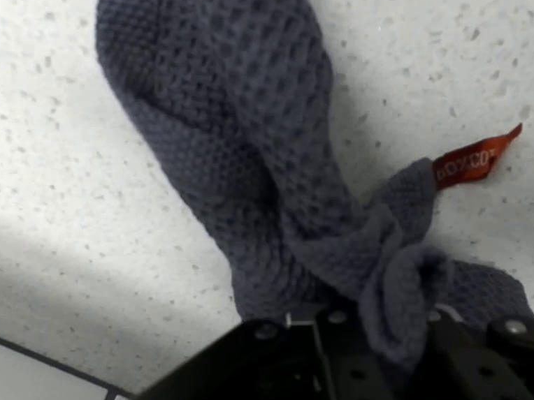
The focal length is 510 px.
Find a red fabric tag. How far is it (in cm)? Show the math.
Position in the image: (467, 161)
Endpoints: (474, 143), (486, 175)
Apparent size = √((486 - 474)² + (175 - 143)²) = 34 px
True size ≈ 1.2 cm
Distance = focal length · true size / apparent size = 510 · 1.2 / 34 = 18.0 cm
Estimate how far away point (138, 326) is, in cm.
25.4
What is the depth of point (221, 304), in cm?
23.6
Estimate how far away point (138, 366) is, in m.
0.273
